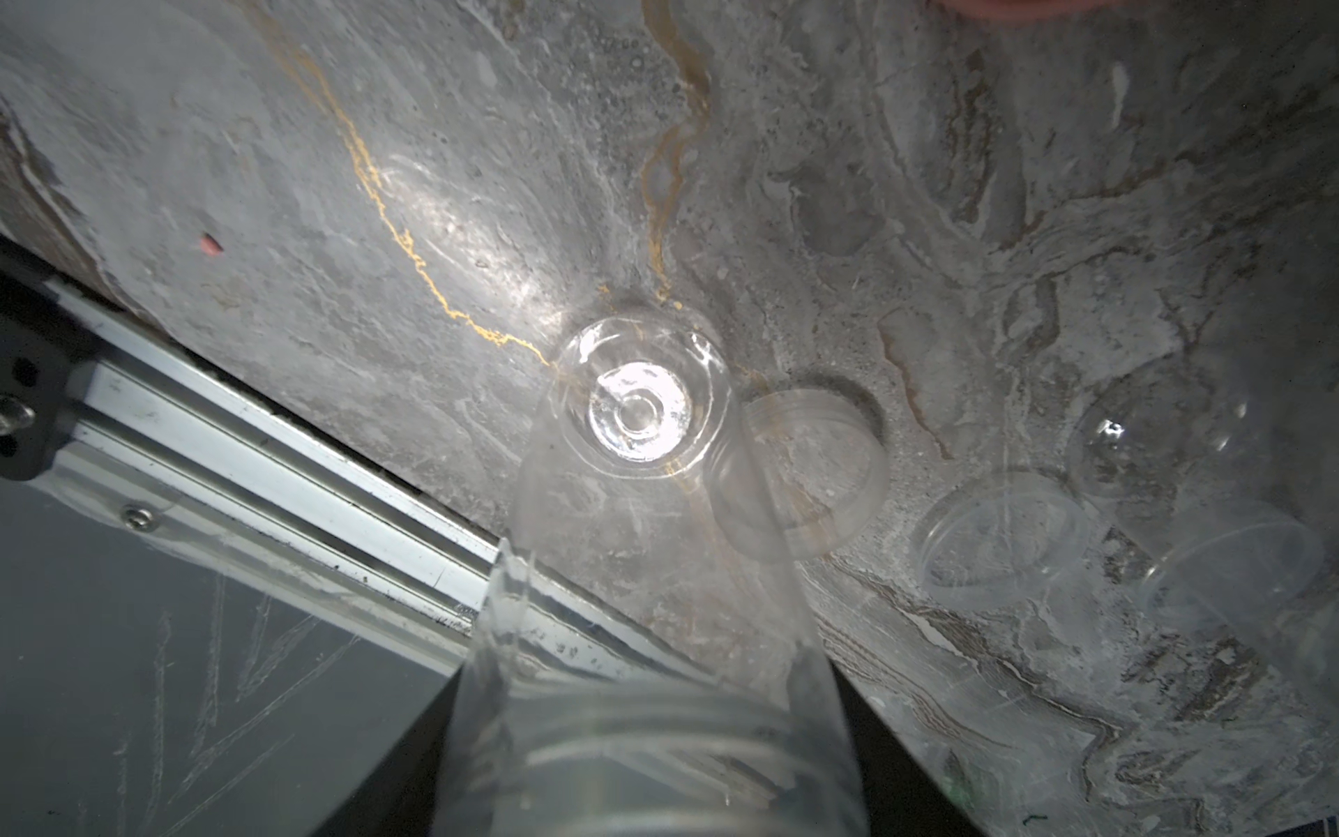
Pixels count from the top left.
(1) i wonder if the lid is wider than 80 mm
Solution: no
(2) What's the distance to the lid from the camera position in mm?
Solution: ~188 mm
